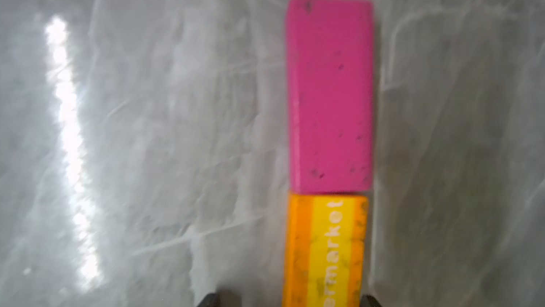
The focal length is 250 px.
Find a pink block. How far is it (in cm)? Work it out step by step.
Pixel: (329, 25)
Edges: (288, 95), (372, 95)
Size in the image = 372 − 288 = 84 px
True size ≈ 2.9 cm
Distance from the camera = focal length × true size / size in the image = 250 × 2.9 / 84 = 8.6 cm
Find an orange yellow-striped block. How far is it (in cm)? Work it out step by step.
Pixel: (326, 220)
Edges: (284, 274), (361, 278)
Size in the image = √((361 − 284)² + (278 − 274)²) = 77 px
True size ≈ 2.9 cm
Distance from the camera = focal length × true size / size in the image = 250 × 2.9 / 77 = 9.4 cm
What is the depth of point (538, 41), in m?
0.112
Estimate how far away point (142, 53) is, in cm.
8.6
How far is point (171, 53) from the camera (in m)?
0.087
